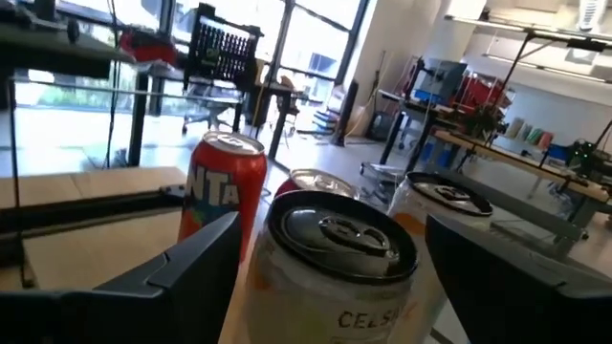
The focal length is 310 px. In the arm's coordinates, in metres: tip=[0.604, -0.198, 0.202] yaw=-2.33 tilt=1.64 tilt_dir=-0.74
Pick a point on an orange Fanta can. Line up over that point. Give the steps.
Orange Fanta can: at (222, 186)
Where the gripper would land: (341, 229)
Offset right in the picture ~ -0.072 m
Offset up in the picture ~ 0.137 m
Picture right, in the arm's axes = (cos(yaw), sin(yaw)) = (cos(-2.33), sin(-2.33)) = (-0.688, -0.725)
Picture up, in the arm's axes = (-sin(yaw), cos(yaw)) = (0.725, -0.688)
Move = offset right * picture right + offset up * picture up = -0.072 * (-0.688, -0.725) + 0.137 * (0.725, -0.688) = (0.149, -0.042) m
Goal = tip + move = (0.604, -0.198) + (0.149, -0.042) = (0.753, -0.240) m
Distance to move = sqrt(0.149**2 + (-0.042)**2) = 0.155 m
Lined up already (within 0.02 m)? 0.155 >= 0.02, so no
